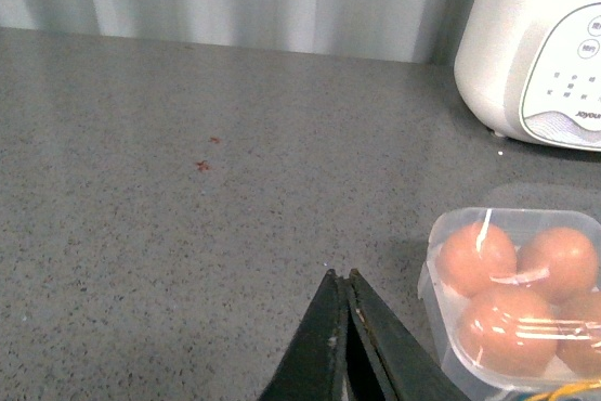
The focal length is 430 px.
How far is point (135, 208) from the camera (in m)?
0.322
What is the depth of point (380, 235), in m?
0.312
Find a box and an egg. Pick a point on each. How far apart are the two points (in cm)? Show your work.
Box: pixel (492, 390), depth ~ 18.9 cm
Egg: pixel (507, 331), depth ~ 18.2 cm
Gap in the image plane ~ 2.9 cm
Depth gap = 18.9 - 18.2 = 0.7 cm
Distance = sqrt(gap in the image plane**2 + depth gap**2) = sqrt(2.9**2 + 0.7**2) = 3.0 cm
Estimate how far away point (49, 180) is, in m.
0.346
